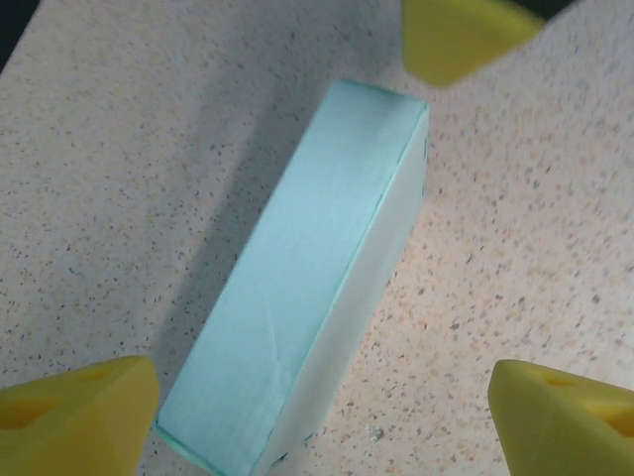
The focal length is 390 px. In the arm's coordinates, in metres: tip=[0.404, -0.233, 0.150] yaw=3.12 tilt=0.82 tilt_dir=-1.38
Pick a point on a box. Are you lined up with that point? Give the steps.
Box: at (306, 297)
Spot straight below the gripper: (376, 371)
Gap right in the picture ≈ -0.014 m
Gap up in the picture ≈ 0.026 m
Picture right, in the arm's axes = (cos(yaw), sin(yaw)) = (cos(3.12), sin(3.12)) = (-1.000, 0.022)
Picture up, in the arm's axes = (-sin(yaw), cos(yaw)) = (-0.022, -1.000)
Move = gap right · picture right + gap up · picture up = -0.014 · (-1.000, 0.022) + 0.026 · (-0.022, -1.000) = (0.013, -0.026) m
Target = tip + move = (0.404, -0.233) + (0.013, -0.026) = (0.417, -0.259) m
Length of the move = √(0.013² + (-0.026)²) = 0.029 m
Lined up (within 0.02 m)? 0.029 ≥ 0.02, so no
